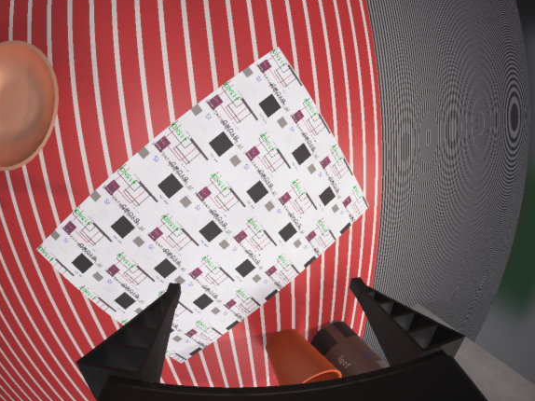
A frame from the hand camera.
How far in front of the end effector tip, along its axis, is the can (metres)? Round it.
Answer: That'd be 0.10 meters.
How far the fingers are from the sheet of paper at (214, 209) (metres)? Round it.
Answer: Close to 0.12 meters.
Distance from the jaw tips to the bowl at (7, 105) along the approach axis (metres)? Round it.
Answer: Around 0.06 meters to go.
